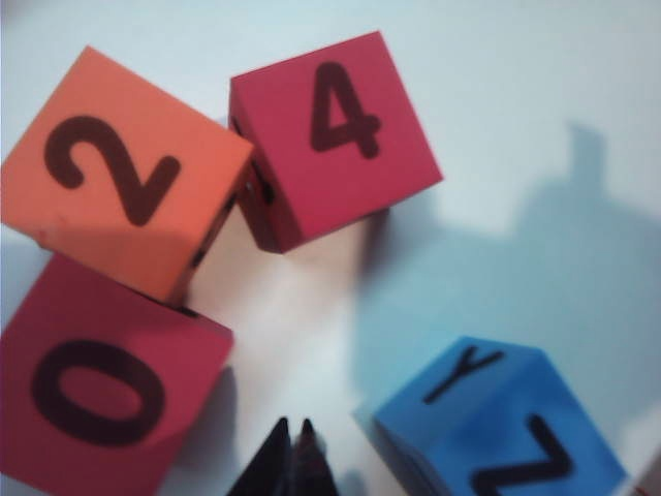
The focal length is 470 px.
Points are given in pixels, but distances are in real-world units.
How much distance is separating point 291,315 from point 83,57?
0.109 m

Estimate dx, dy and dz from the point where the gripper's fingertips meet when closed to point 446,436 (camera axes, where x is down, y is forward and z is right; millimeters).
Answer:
(18, 45, 41)

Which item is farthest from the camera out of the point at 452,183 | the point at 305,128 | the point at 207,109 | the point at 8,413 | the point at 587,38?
the point at 587,38

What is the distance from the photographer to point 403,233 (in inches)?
7.81

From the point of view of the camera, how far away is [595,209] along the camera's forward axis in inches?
8.80

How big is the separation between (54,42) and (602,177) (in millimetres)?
241

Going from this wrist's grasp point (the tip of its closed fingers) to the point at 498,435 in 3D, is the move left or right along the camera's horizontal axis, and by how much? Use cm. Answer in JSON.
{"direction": "right", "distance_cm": 5.8}

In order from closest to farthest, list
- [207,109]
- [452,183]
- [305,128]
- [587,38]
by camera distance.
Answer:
1. [305,128]
2. [207,109]
3. [452,183]
4. [587,38]

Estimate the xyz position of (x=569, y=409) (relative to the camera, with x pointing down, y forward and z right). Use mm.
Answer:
(52, 152, 74)

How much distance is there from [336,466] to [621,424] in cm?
13.4

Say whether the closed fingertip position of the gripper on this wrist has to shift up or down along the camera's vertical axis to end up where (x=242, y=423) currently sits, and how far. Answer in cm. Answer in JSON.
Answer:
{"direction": "down", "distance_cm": 2.7}

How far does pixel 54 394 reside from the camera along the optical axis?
0.382 feet

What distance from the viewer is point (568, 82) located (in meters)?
0.227

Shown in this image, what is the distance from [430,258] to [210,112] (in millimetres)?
108

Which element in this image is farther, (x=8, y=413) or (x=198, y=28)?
(x=198, y=28)

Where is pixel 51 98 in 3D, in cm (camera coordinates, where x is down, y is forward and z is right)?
(-4.0, 12.4, -7.6)

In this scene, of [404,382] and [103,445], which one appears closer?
[103,445]

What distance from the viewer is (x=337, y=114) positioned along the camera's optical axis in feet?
0.471

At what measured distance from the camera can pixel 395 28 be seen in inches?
8.15

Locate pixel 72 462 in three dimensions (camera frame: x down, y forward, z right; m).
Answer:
(0.053, 0.116, -0.066)

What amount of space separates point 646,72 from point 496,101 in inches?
3.58

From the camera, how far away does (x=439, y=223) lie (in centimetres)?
20.3

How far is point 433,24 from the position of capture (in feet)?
0.695

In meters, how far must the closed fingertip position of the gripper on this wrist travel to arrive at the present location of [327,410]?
0.092

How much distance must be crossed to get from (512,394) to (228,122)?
0.437 ft

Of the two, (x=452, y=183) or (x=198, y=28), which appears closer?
(x=198, y=28)

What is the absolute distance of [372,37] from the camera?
0.149m
